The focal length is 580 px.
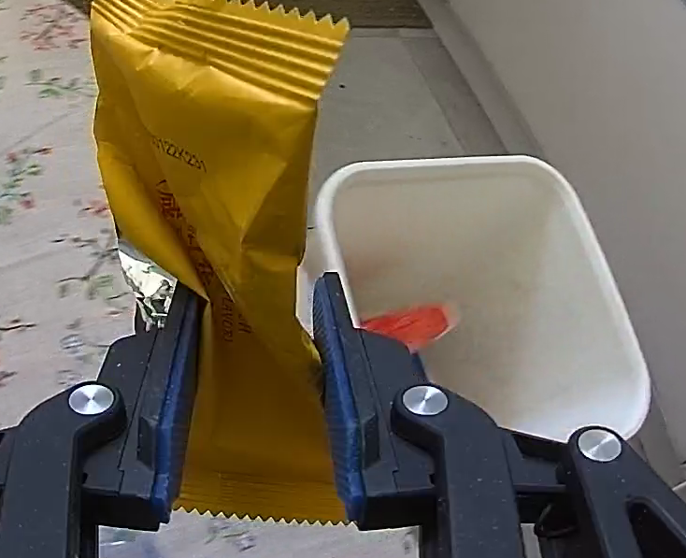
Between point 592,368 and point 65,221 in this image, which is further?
point 592,368

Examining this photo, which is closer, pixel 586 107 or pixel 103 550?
pixel 103 550

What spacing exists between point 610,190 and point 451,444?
637 mm

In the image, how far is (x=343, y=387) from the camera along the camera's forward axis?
9.1 cm

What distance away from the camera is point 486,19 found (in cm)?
72.7

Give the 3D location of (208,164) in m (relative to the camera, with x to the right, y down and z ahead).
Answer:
(-0.019, -0.016, 0.080)

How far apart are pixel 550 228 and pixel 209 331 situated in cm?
39.3

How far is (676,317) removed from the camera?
22.80 inches

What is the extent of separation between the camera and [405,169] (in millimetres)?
371

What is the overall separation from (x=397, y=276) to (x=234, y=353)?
398mm

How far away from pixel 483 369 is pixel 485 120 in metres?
0.449

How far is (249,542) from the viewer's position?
250 mm

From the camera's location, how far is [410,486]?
75 mm

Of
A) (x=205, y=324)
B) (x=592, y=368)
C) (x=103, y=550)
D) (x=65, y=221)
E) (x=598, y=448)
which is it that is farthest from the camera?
(x=592, y=368)

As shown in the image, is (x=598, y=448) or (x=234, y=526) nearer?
(x=598, y=448)

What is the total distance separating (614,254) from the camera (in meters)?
0.643

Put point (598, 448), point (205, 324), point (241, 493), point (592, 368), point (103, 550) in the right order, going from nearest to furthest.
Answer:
point (598, 448)
point (205, 324)
point (241, 493)
point (103, 550)
point (592, 368)

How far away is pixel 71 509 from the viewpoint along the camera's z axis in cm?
6.1

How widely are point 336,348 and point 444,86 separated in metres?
0.812

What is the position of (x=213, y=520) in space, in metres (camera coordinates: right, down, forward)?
(-0.055, 0.115, 0.249)

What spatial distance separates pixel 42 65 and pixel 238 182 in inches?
11.93

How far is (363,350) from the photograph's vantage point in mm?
99

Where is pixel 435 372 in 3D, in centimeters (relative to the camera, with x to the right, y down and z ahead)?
(9.8, 10.0, 60.0)
